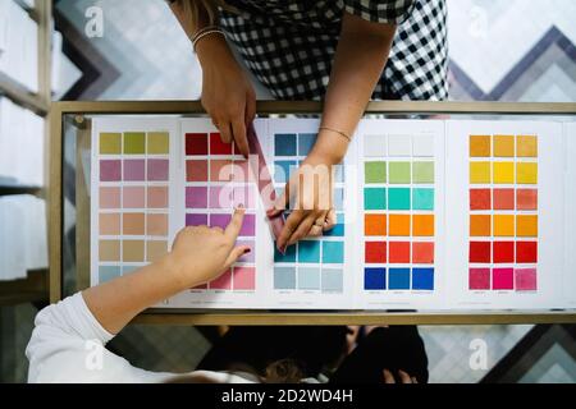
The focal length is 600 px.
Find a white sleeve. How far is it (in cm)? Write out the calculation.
Position in the image: (77, 349)
Edges: (33, 330), (161, 381)
Span in the image = √((161 - 33)² + (381 - 330)²) = 138 px
Actual span ≈ 19.4 cm
Distance = focal length × actual span / span in the image = 600 × 19.4 / 138 = 84.3 cm
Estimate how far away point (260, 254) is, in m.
0.895
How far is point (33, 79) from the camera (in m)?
1.127
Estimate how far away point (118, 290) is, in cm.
84.8
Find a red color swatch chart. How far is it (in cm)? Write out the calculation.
Position in the image: (220, 200)
Edges: (205, 133), (242, 290)
Span in the image = √((242 - 205)² + (290 - 133)²) = 161 px
Actual span ≈ 24.2 cm
Distance = focal length × actual span / span in the image = 600 × 24.2 / 161 = 90.2 cm
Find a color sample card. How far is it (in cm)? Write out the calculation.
Position in the image: (309, 254)
Edges: (295, 120), (320, 307)
Span in the image = √((320 - 295)² + (307 - 120)²) = 189 px
Actual span ≈ 28.3 cm
Distance = focal length × actual span / span in the image = 600 × 28.3 / 189 = 89.8 cm
